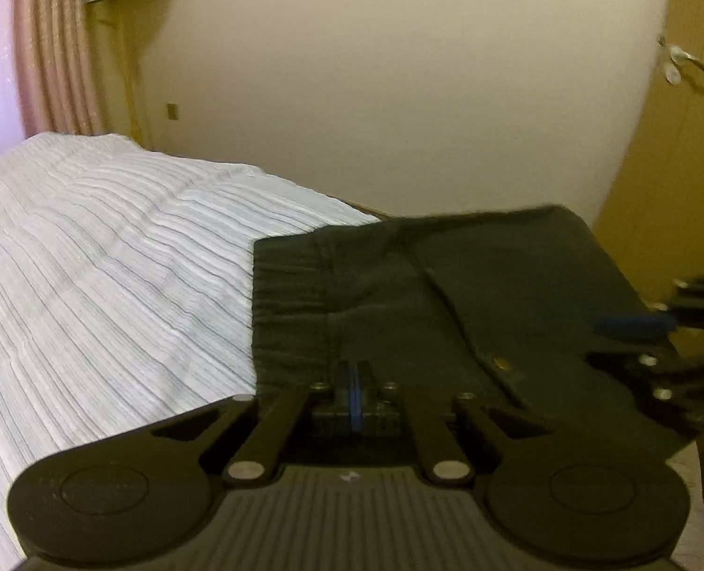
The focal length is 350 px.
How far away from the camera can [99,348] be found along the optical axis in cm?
24.9

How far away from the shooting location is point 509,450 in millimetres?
62

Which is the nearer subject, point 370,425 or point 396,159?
point 370,425

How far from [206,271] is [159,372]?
0.12m

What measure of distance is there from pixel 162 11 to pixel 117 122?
0.62m

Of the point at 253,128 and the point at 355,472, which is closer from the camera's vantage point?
the point at 355,472

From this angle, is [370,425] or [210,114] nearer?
[370,425]

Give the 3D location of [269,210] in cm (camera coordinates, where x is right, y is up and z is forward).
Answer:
(-9.7, 8.9, 39.9)

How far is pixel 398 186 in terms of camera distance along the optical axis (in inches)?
46.93

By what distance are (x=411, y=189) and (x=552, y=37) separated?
0.72 m

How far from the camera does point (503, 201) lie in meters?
1.07

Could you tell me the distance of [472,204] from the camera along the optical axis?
1129 millimetres

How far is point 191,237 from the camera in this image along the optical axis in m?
0.35

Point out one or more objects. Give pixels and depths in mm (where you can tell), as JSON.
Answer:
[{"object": "brass button", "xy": [500, 362]}, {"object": "white striped bed", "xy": [121, 267], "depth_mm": 317}, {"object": "handle", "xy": [677, 54]}]

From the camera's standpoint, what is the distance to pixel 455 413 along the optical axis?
0.09 metres

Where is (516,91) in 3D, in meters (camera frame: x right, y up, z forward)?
(0.479, 0.563, 0.818)

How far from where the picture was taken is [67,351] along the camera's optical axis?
0.24 meters

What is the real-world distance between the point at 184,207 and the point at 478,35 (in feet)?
2.98
